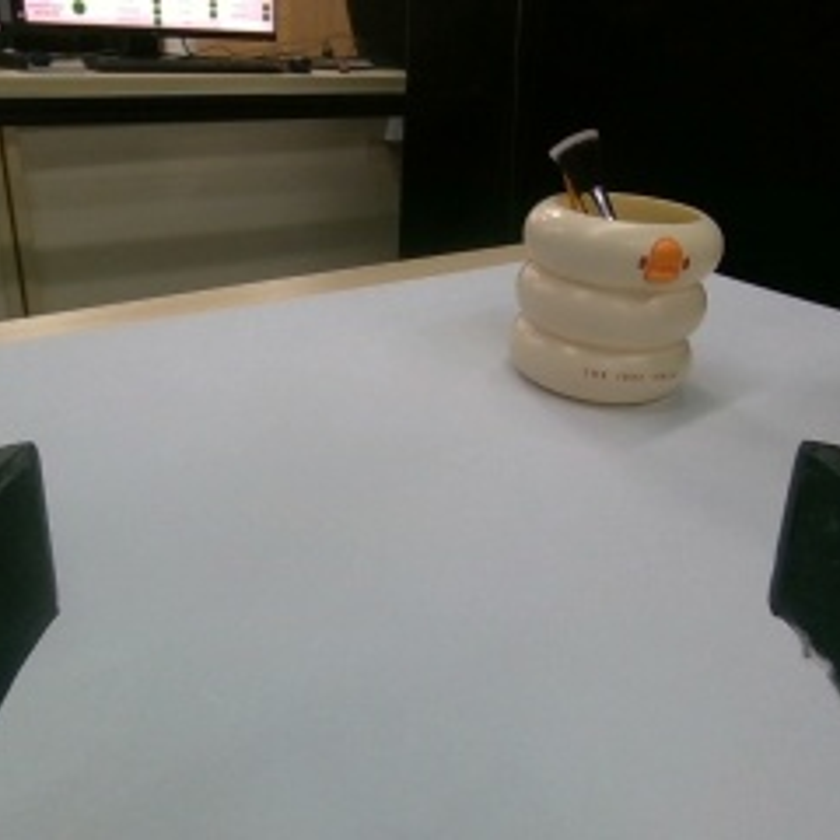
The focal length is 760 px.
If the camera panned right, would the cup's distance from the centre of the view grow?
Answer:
no
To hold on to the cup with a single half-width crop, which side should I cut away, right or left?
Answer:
left
